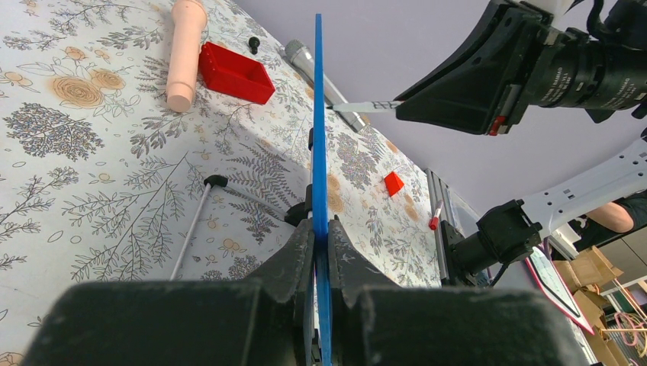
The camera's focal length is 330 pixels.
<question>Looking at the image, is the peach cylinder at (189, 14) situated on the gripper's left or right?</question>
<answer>left</answer>
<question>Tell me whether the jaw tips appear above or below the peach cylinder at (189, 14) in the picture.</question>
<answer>below</answer>
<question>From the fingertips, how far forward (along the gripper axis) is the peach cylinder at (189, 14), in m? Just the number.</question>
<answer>0.392</answer>
